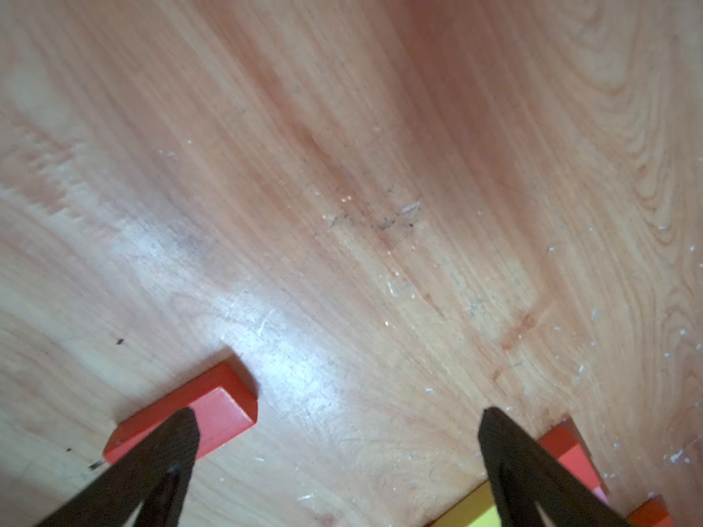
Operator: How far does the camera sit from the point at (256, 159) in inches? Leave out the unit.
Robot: 4.4
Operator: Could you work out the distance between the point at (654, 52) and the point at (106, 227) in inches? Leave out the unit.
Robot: 9.6
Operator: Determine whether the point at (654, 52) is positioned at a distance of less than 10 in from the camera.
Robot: yep
